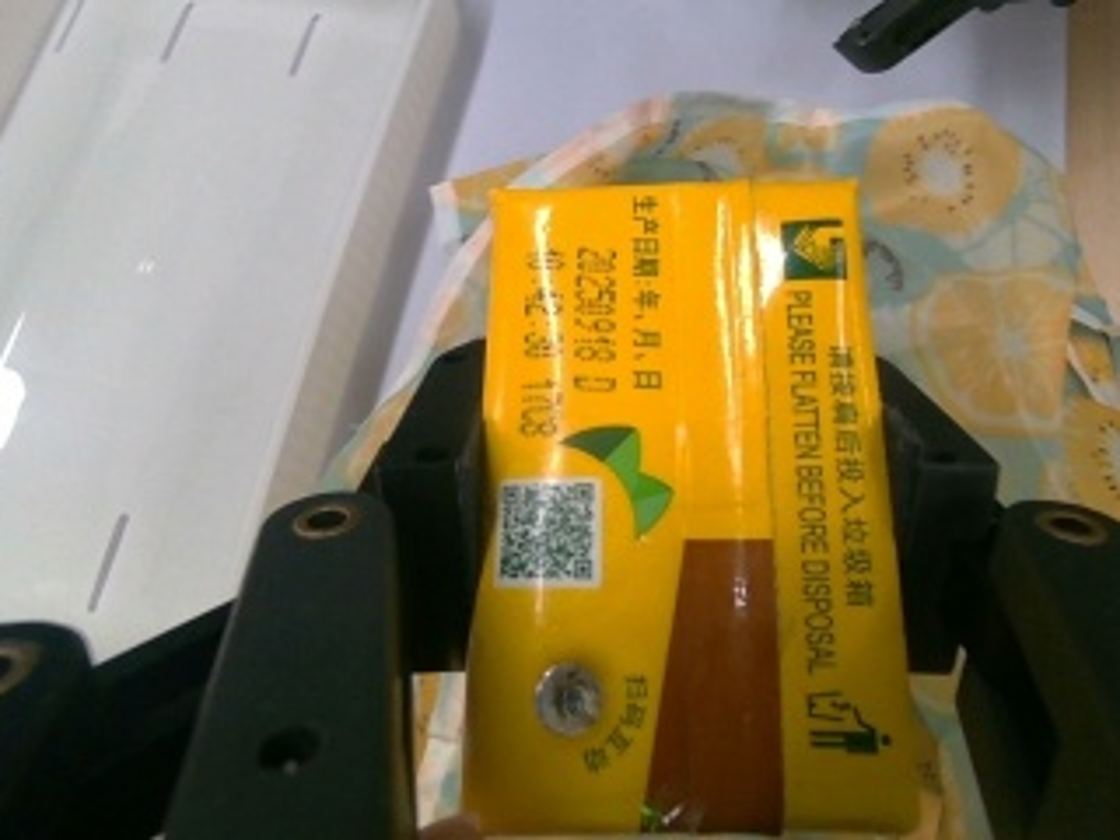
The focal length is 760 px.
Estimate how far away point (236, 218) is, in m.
0.312
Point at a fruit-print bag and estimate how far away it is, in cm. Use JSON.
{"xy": [999, 330], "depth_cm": 19.2}
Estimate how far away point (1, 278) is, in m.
0.313
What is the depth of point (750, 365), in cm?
9.2
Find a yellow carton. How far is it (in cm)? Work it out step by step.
Position in the image: (691, 691)
Edge pixels: (495, 507), (887, 507)
Span in the image = 887 - 495 = 392 px
Physical span ~ 4.5 cm
Distance = focal length * physical span / span in the image = 760 * 4.5 / 392 = 8.7 cm
